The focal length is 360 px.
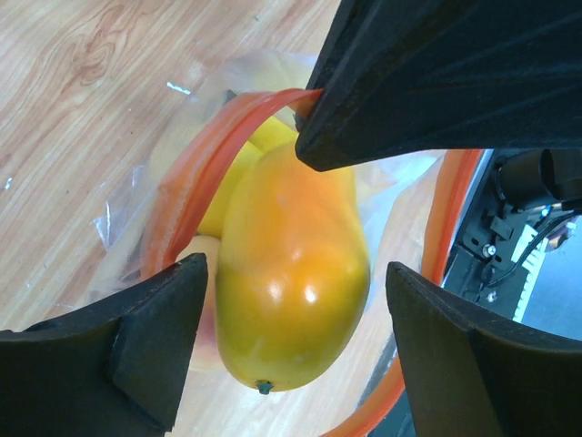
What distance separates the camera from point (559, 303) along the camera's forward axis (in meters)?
0.42

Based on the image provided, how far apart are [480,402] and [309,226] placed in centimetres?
8.3

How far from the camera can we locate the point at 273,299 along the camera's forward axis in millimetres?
128

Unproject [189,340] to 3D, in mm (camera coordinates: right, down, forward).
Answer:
(-39, 43, 129)

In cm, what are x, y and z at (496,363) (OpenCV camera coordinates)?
(3.8, 2.7, 6.6)

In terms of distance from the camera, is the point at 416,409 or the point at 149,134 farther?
the point at 149,134

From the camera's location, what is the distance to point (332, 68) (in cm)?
6.8

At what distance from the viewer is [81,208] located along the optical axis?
0.939ft

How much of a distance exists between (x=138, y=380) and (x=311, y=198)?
0.09 metres

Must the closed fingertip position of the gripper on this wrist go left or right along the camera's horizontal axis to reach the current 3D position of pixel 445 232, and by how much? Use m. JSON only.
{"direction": "right", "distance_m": 0.051}

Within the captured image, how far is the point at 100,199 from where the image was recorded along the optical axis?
0.955ft

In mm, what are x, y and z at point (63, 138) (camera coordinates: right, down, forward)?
(-191, -68, 288)

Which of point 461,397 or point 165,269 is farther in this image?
point 165,269

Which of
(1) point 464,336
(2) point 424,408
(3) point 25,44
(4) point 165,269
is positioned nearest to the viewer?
(1) point 464,336

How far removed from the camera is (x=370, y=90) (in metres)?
0.06

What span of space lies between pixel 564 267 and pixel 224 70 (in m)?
0.46

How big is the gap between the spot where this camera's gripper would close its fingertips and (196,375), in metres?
0.20

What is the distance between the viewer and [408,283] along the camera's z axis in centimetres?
11.9

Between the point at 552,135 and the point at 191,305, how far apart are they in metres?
0.12

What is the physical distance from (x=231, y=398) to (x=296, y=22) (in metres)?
0.37

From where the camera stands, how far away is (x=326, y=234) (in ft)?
0.46

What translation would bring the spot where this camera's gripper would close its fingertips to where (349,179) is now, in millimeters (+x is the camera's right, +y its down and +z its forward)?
(26, -38, 20)

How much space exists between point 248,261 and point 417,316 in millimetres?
63

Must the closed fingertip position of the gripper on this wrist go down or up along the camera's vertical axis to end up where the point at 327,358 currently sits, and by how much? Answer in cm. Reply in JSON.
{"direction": "down", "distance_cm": 3.5}

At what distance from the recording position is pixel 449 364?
0.282 feet

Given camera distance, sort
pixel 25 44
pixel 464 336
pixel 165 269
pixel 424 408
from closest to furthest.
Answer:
1. pixel 464 336
2. pixel 424 408
3. pixel 165 269
4. pixel 25 44
